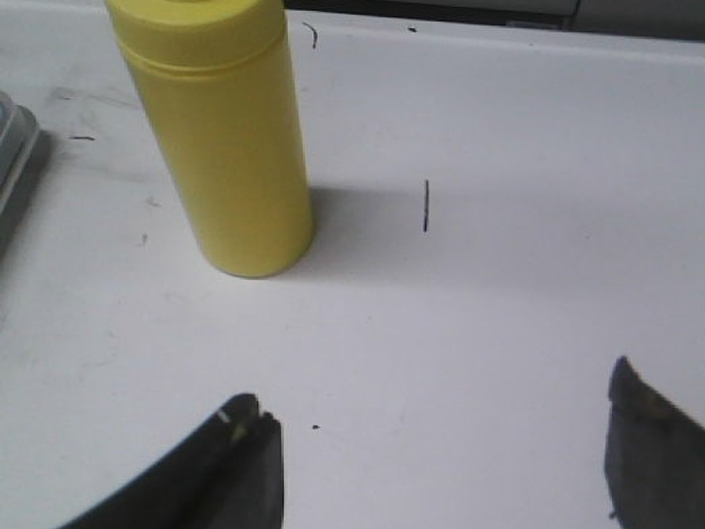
**gripper-frame offset to the bottle at <195, 12>, in cm? No need to be exact.**
left 8 centimetres, up 7 centimetres, forward 14 centimetres

